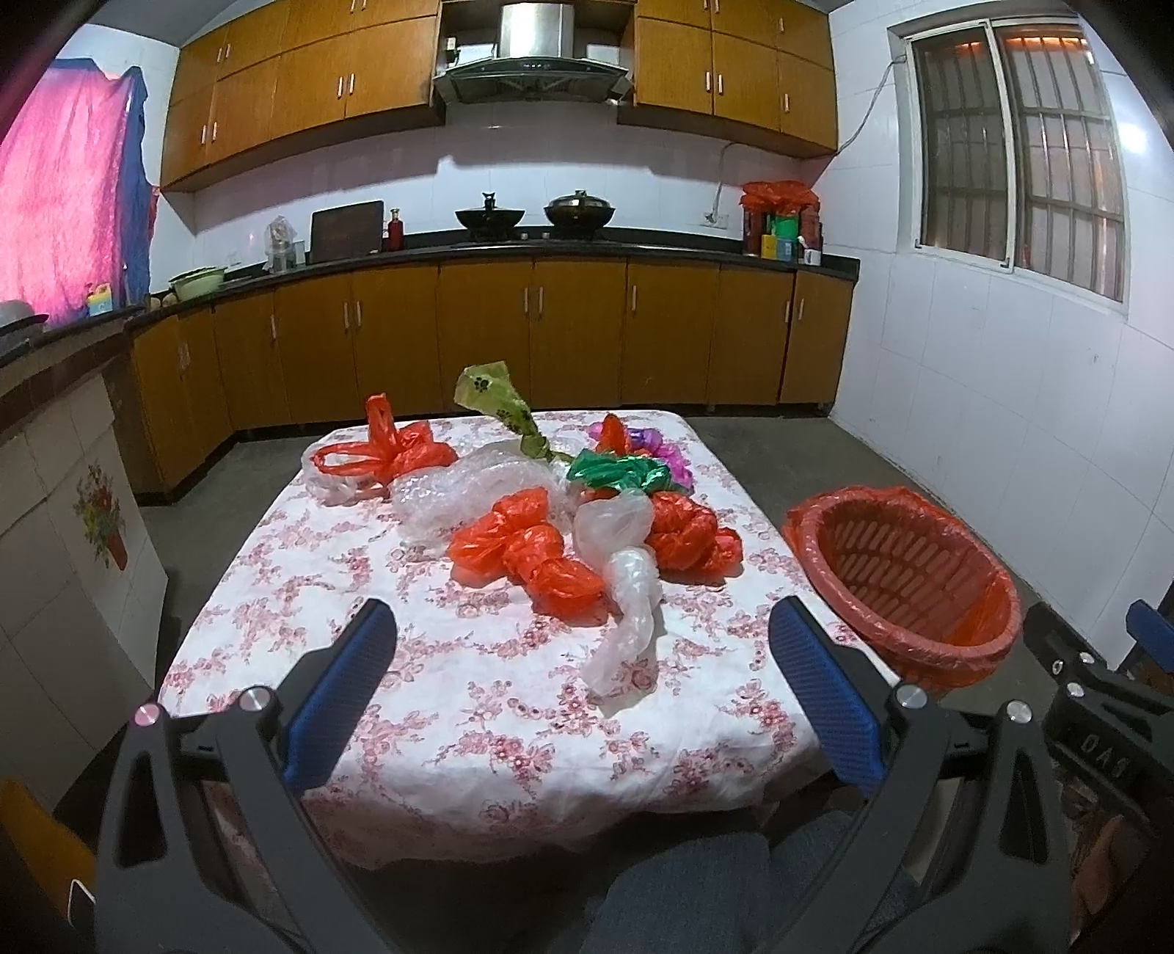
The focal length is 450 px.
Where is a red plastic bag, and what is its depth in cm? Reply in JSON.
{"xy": [687, 538], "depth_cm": 35.1}
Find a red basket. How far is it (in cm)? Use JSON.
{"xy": [902, 571], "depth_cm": 48.4}
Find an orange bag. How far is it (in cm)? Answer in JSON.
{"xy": [389, 452], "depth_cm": 45.2}
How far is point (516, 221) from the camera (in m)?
1.758
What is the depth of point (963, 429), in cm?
127.2
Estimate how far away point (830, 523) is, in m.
0.459
